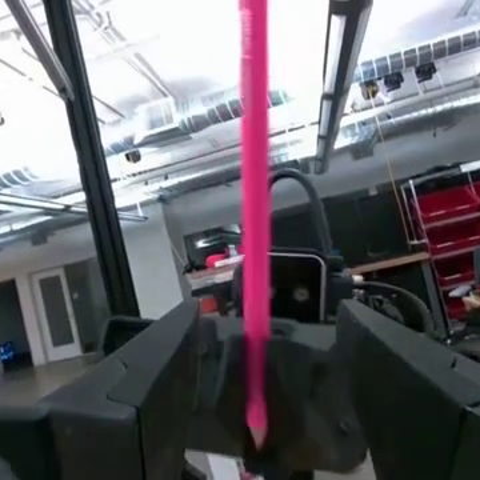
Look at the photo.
Give the two-axis move, ignoring depth, that centers the gripper on the pink pen near (x=258, y=222).
Left: 0.001 m and up: 0.017 m.
Along the gripper's forward direction, how far do the fingertips have left to the pink pen near (x=258, y=222)?
a: 0.011 m
b: 0.005 m
c: 0.023 m
c
